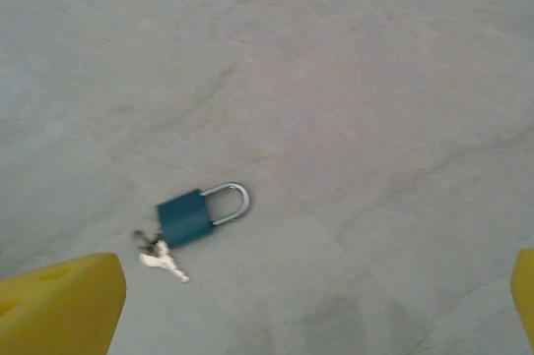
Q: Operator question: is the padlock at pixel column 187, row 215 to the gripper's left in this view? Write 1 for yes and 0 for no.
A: 1
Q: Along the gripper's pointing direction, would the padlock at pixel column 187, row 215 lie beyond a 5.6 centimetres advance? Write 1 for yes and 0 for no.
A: 1
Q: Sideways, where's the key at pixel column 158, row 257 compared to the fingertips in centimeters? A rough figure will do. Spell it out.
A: left by eight centimetres
